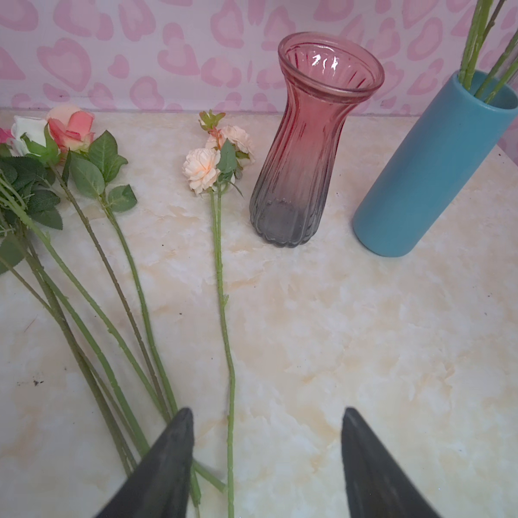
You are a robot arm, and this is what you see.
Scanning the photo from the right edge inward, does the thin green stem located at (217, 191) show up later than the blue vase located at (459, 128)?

yes

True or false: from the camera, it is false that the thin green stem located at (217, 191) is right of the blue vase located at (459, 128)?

true

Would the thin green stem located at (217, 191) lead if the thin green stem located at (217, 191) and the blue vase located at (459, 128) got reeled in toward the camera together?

no

